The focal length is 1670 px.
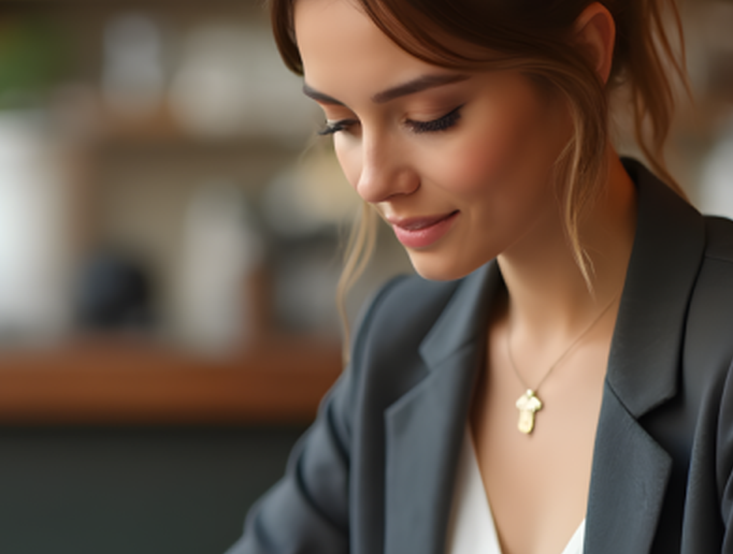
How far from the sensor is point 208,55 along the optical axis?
5.15m

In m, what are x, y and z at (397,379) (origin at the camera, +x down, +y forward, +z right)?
(0.09, 1.53, 0.03)

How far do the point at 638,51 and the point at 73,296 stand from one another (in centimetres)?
265

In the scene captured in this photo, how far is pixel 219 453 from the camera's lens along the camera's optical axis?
2.54m

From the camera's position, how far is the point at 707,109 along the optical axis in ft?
15.9

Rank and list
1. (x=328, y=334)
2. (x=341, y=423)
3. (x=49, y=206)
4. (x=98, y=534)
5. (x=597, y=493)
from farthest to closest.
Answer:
(x=328, y=334) → (x=49, y=206) → (x=98, y=534) → (x=341, y=423) → (x=597, y=493)

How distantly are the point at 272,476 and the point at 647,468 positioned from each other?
1317 millimetres

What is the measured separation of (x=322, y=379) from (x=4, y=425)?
524 millimetres

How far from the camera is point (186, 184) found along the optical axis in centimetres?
541

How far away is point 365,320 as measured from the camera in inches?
62.7

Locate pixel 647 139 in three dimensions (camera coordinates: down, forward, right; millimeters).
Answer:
(-128, 1600, 261)

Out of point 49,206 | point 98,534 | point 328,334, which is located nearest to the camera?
point 98,534

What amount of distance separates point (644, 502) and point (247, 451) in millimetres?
1331

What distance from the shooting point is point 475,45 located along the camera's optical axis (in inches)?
49.6

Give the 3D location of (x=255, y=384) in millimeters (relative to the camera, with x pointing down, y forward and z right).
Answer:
(160, 2485, -166)

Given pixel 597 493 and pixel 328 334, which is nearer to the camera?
pixel 597 493

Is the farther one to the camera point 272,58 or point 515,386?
point 272,58

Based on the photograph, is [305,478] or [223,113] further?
[223,113]

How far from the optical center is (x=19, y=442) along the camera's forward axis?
2.58 meters

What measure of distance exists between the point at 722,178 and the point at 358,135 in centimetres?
225

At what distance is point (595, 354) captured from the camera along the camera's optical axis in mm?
1445

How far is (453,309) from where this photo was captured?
5.12 ft

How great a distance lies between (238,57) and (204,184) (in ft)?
1.58
